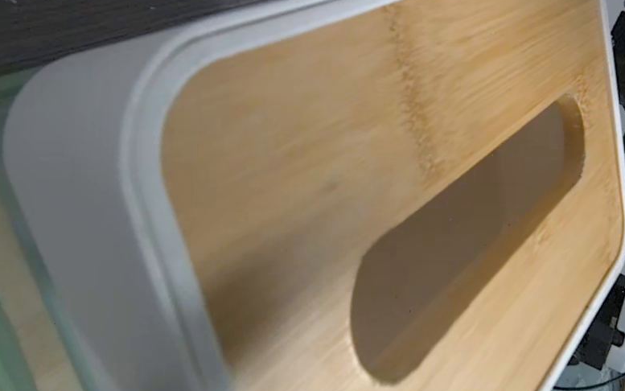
farther item, point (404, 196) vs point (268, 366) - Point (404, 196).
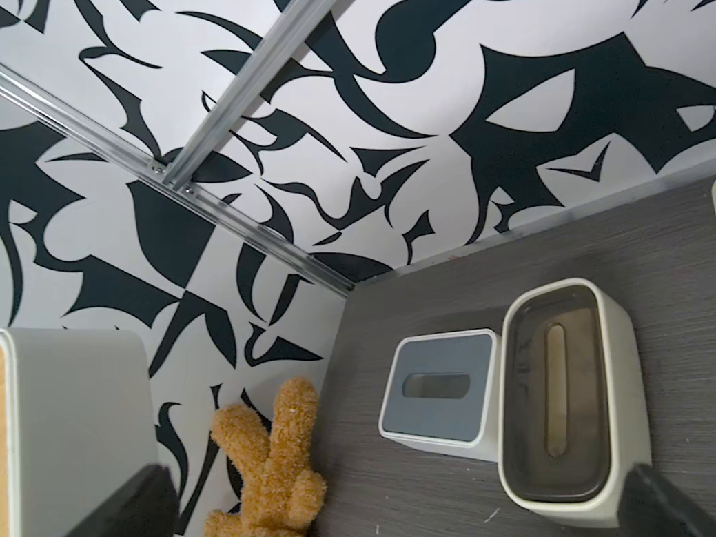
farther item, point (251, 309) vs point (672, 3) - Point (251, 309).
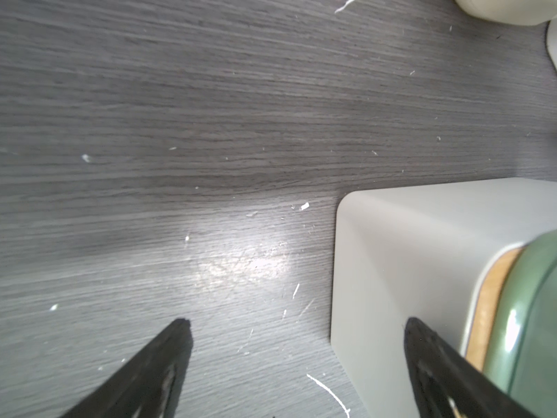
farther item, point (220, 288) vs point (37, 175) - Point (220, 288).
